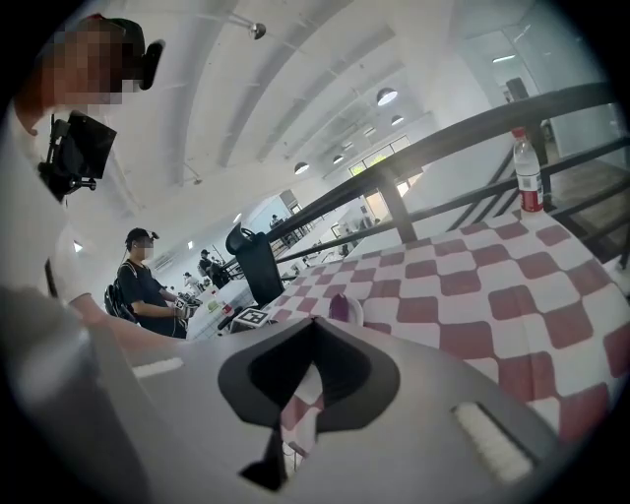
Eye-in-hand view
Question: Tell which is farther away: the point at (353,137) or the point at (286,113).
Answer: Looks like the point at (353,137).

Question: Where along the depth axis is the point at (243,178), counting from the camera? Report lengths in m.
Answer: I'd say 4.52 meters.

Question: Camera-to-point at (246,157) range? Report lengths in m.
Answer: 4.43 meters from the camera.

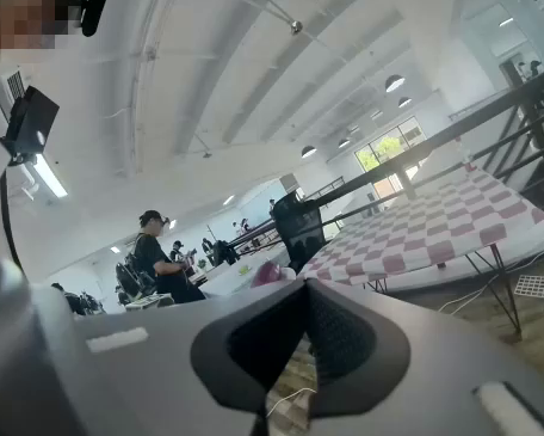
Question: Tell which is farther away: the point at (315,83) or the point at (321,139).
Answer: Looks like the point at (321,139).

Question: Where along the depth axis is the point at (142,185), counting from the camera? Report lengths in m.
Answer: I'd say 4.34 meters.

Question: Camera-to-point at (437,289) range? Report lengths in m.
Answer: 1.03 meters from the camera.

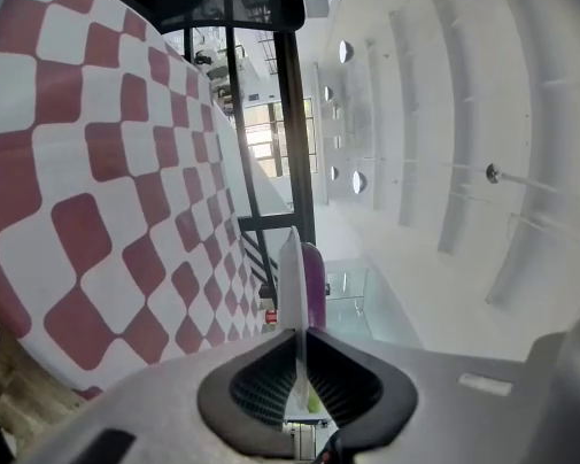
Question: Tell which is farther away: the point at (380,140) or the point at (219,205).
Answer: Looks like the point at (380,140).

Question: Where along the depth axis is the point at (360,176), counting from the camera? Report lengths in m.
Answer: I'd say 4.13 meters.

Question: Camera-to-point at (185,101) range? Report lengths in m.
Answer: 0.36 meters from the camera.

